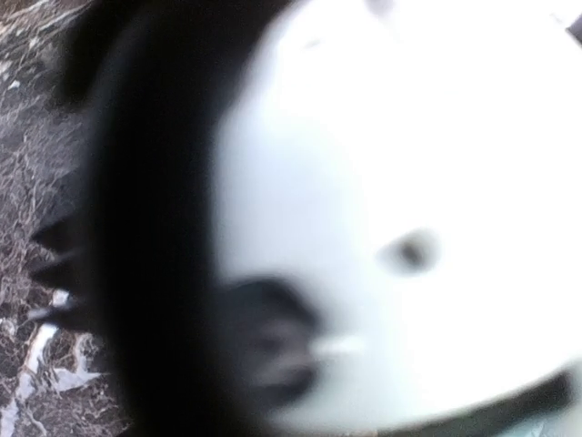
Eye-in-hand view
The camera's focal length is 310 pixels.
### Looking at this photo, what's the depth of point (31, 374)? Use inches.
3.0

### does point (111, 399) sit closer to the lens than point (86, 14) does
yes

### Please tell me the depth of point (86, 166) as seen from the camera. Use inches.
4.0

